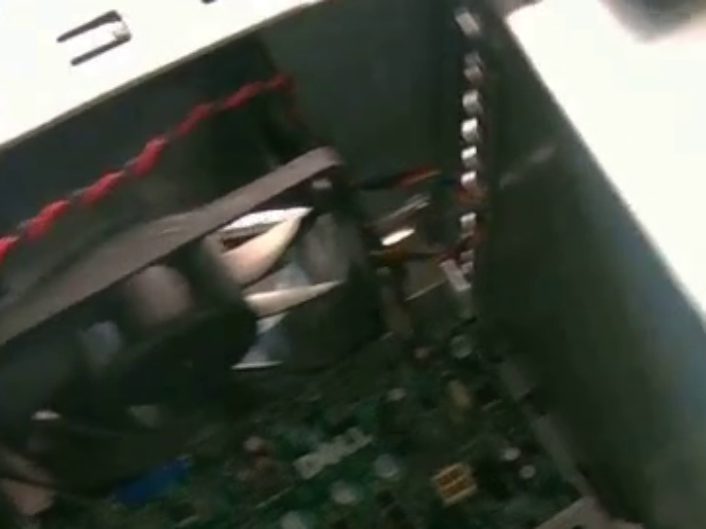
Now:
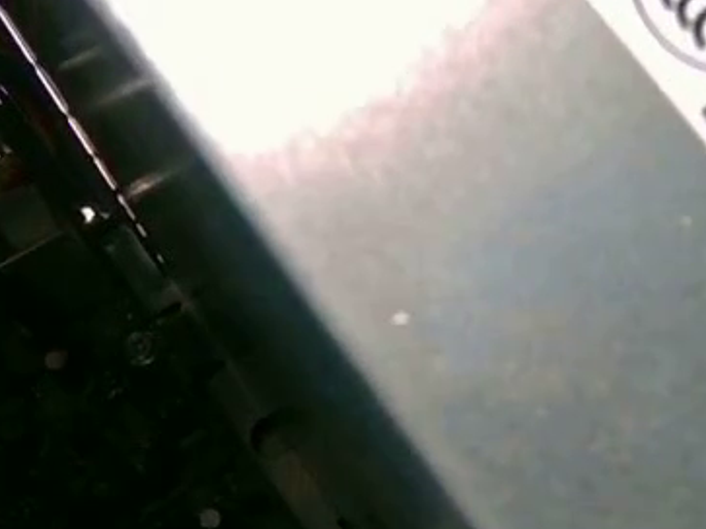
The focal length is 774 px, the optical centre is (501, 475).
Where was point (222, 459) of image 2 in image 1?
[509, 418]
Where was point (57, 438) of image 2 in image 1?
[412, 399]
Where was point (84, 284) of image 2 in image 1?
[433, 306]
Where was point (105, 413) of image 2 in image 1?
[440, 385]
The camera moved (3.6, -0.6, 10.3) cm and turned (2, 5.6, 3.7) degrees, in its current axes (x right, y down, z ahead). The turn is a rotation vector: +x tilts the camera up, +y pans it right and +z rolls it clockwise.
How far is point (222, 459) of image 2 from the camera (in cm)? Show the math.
In image 1: (509, 418)
Lens distortion: small
Corrected for the turn = (509, 418) rotated by (-2, -5.6, -3.7) degrees = (430, 447)
Disparity in x = 430 - 222 = 208 px
Pixels from centre = 430 - 501 = -71 px
Depth = (focal length * move right - pixels from centre * move ahead) / disparity = (774 * 3.6 - (-71) * 10.3) / 208 = (2786.4 - (-731.3)) / 208 = 3517.7 / 208 = 16.9 cm
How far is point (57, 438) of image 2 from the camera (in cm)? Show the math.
In image 1: (412, 399)
Lens distortion: small
Corrected for the turn = (412, 399) rotated by (-2, -5.6, -3.7) degrees = (331, 434)
Disparity in x = 331 - 57 = 274 px
Pixels from centre = 331 - 501 = -170 px
Depth = (focal length * move right - pixels from centre * move ahead) / disparity = (774 * 3.6 - (-170) * 10.3) / 274 = (2786.4 - (-1751)) / 274 = 4537.4 / 274 = 16.6 cm
